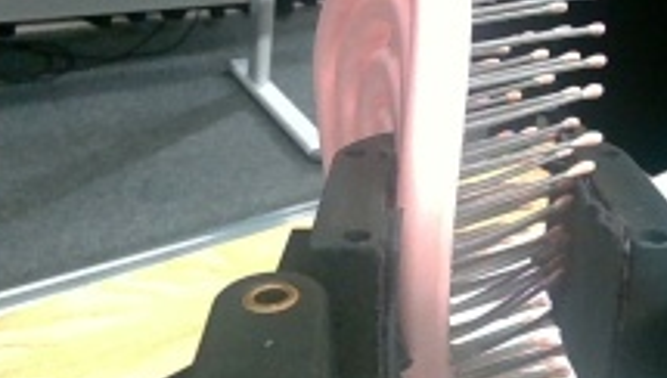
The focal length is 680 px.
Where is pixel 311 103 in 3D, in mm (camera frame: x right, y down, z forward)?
(-54, -231, 1840)

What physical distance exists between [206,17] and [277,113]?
680 mm

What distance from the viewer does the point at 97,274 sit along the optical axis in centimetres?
125.9

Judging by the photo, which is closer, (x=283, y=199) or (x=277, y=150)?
(x=283, y=199)

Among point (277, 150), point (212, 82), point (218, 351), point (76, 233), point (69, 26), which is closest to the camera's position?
point (218, 351)

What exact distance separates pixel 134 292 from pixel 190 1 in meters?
1.399

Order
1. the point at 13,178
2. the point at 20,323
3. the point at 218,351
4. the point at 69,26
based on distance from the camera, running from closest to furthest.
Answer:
the point at 218,351 → the point at 20,323 → the point at 13,178 → the point at 69,26

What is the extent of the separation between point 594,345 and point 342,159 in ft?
0.146

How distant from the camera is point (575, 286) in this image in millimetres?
91

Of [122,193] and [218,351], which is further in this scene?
[122,193]

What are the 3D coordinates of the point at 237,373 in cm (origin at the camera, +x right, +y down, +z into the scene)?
(-0.8, 1.6, 6.2)

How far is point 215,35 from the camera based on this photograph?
213.0 cm

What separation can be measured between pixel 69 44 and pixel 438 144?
2.079m

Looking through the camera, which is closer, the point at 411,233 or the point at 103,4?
the point at 411,233

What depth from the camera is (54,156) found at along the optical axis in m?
1.544

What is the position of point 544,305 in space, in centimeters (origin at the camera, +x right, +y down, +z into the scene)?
(3.1, 1.7, 9.7)

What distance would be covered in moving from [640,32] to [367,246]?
4.267 ft

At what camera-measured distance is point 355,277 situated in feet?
0.253

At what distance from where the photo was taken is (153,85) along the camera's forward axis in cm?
184.5

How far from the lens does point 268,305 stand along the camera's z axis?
73 millimetres

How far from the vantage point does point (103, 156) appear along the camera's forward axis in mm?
1560

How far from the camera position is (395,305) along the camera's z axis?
83mm

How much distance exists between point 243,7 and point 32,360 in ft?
6.664
